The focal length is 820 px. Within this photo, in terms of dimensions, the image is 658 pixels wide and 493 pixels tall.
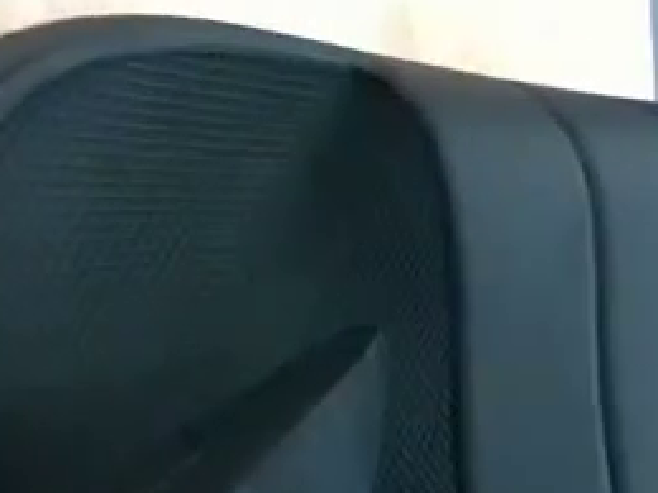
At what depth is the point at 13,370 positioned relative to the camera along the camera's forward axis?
0.342 feet

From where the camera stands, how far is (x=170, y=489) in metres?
0.067

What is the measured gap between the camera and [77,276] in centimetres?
10.8

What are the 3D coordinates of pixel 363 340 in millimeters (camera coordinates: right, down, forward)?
(4, 11, 100)

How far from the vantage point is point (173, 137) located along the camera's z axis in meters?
0.113

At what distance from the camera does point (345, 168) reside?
4.64 inches

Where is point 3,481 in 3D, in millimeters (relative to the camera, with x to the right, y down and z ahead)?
(-35, 26, 104)

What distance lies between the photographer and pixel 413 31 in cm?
37.0

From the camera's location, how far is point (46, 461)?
10.7cm

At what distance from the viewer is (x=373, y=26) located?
0.354m

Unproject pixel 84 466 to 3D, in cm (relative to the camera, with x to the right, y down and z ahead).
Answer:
(-2.8, 2.6, 10.9)

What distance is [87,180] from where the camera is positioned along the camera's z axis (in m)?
0.108
